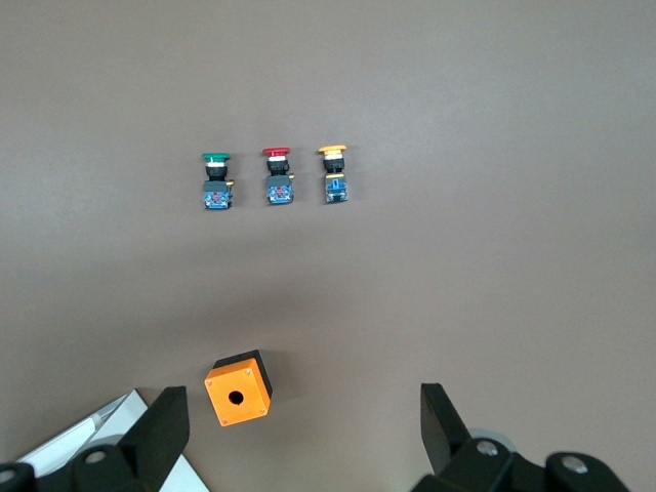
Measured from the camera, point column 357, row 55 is 54.6 centimetres away.
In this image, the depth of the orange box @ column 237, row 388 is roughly 56.9 centimetres.
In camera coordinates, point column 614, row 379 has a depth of 63.1 centimetres.
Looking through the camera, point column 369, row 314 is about 61.2 centimetres away.
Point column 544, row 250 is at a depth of 59.4 centimetres.
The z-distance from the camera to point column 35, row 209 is 58.4 centimetres.
